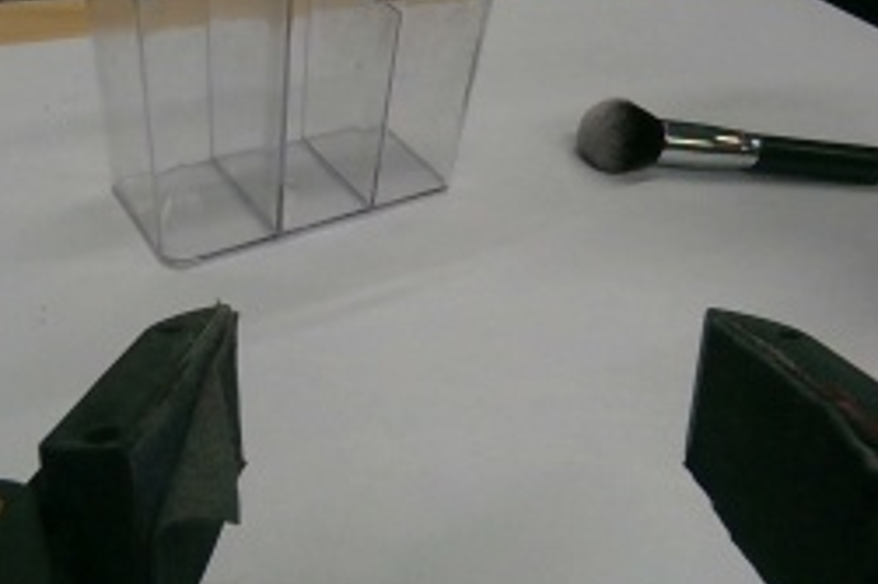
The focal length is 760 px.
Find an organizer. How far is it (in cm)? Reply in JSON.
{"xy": [285, 19], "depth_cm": 22.1}
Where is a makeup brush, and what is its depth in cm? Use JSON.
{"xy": [631, 141], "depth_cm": 34.2}
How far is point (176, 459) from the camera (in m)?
0.08
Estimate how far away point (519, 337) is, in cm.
26.4
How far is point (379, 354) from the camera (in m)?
0.25
